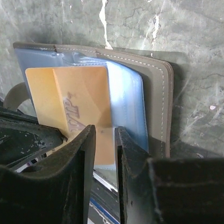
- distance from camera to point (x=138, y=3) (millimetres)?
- 101mm
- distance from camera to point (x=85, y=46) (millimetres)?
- 145mm
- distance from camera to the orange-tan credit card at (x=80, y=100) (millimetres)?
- 144mm
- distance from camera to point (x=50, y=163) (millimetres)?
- 82mm
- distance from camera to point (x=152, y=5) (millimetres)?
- 96mm
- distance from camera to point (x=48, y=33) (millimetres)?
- 172mm
